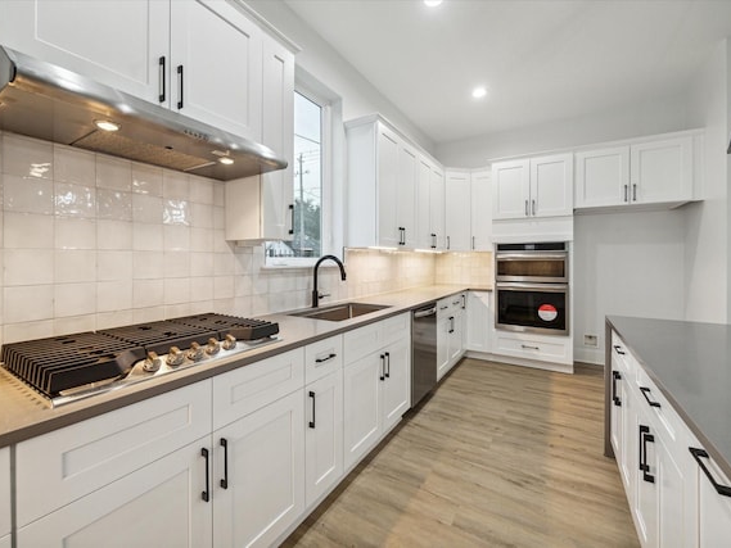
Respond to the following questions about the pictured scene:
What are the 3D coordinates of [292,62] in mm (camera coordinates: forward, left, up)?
(1951, 428, 1232)

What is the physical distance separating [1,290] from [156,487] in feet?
2.84

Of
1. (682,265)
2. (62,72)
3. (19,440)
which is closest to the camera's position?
(19,440)

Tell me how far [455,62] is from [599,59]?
4.17 feet

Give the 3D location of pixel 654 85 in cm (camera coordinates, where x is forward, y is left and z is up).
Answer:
(352, -295, 193)

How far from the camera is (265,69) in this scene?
177 centimetres

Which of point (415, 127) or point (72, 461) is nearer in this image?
point (72, 461)

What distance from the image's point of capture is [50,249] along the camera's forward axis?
49.1 inches

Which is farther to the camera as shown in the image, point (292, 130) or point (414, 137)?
point (414, 137)

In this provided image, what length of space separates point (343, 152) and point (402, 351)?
175 cm

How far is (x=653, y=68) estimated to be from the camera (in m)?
3.23

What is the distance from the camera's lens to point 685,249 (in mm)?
3771

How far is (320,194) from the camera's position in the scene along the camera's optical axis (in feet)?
9.44

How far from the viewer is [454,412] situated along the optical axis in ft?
9.34

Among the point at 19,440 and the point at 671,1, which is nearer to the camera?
the point at 19,440

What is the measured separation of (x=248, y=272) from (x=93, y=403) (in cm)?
126

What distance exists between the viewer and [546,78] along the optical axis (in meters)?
3.36

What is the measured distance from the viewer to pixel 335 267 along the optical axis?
2837mm

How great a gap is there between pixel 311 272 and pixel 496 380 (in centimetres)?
238

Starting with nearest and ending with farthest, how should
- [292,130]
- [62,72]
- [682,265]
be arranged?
1. [62,72]
2. [292,130]
3. [682,265]

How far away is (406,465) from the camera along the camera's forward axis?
212 cm

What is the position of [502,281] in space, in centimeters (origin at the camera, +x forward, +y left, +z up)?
(408, -164, -9)

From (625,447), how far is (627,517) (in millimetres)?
334
